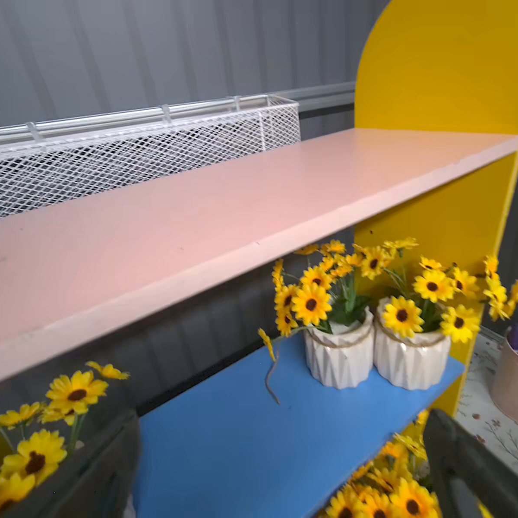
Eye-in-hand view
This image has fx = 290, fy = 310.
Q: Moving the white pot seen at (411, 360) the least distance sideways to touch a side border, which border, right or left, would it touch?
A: right
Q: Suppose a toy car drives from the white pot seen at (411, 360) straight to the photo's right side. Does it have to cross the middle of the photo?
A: no
